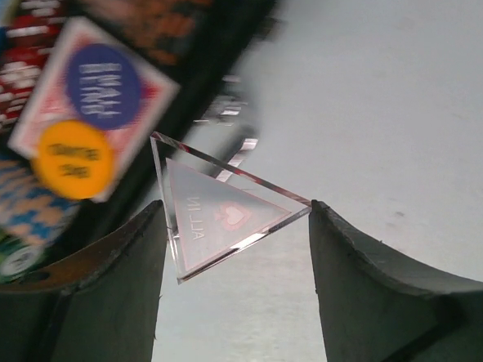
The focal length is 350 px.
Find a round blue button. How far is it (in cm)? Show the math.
Position in the image: (105, 87)
Endpoints: (83, 46), (123, 125)
Apparent size = sqrt((123 - 83)**2 + (125 - 46)**2) = 89 px
Real size ~ 4.7 cm
Distance = focal length * real size / apparent size = 350 * 4.7 / 89 = 18.5 cm
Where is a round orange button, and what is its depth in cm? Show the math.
Position in the image: (73, 161)
Endpoints: (37, 147), (112, 172)
Apparent size = sqrt((112 - 37)**2 + (172 - 147)**2) = 79 px
Real size ~ 4.8 cm
Distance = focal length * real size / apparent size = 350 * 4.8 / 79 = 21.3 cm
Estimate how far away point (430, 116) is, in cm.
21.7
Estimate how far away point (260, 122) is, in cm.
22.6
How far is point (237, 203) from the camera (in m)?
0.148
